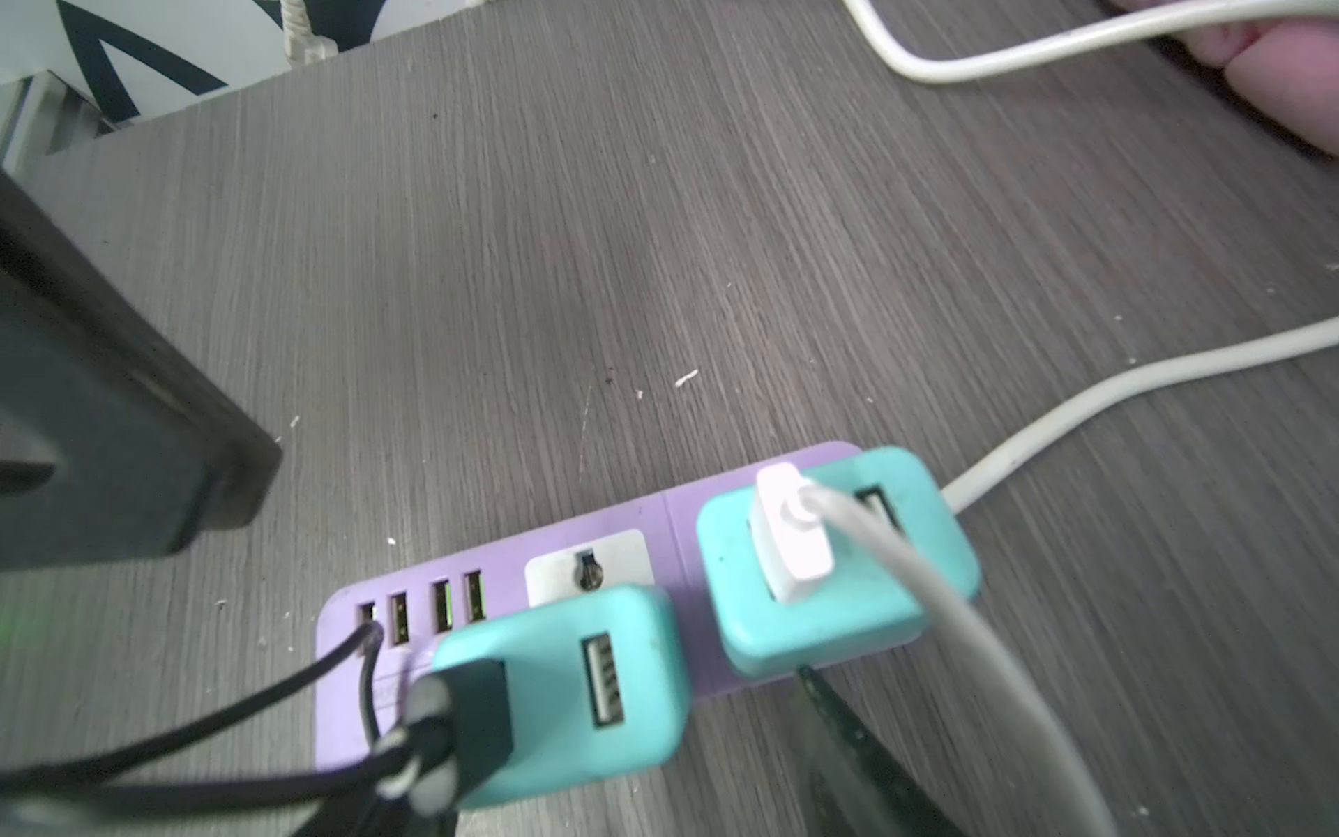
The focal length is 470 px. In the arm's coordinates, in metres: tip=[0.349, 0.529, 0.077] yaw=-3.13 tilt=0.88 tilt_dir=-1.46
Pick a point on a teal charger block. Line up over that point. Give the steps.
Teal charger block: at (560, 730)
Spot straight below the gripper: (651, 688)
Error right in the image ≈ -0.012 m
Error up in the image ≈ -0.004 m
Image right, in the arm's axes = (cos(yaw), sin(yaw)) = (cos(-3.13), sin(-3.13)) = (-1.000, -0.012)
Image up, in the arm's axes = (-sin(yaw), cos(yaw)) = (0.012, -1.000)
Move = error right × image right + error up × image up = -0.012 × (-1.000, -0.012) + (-0.004) × (0.012, -1.000) = (0.012, 0.004) m
New position = tip + move = (0.349, 0.529) + (0.012, 0.004) = (0.361, 0.533) m
Length of the move = √(0.012² + 0.004²) = 0.013 m
Lined up before the move (within 0.02 m)? 0.013 < 0.02, so yes
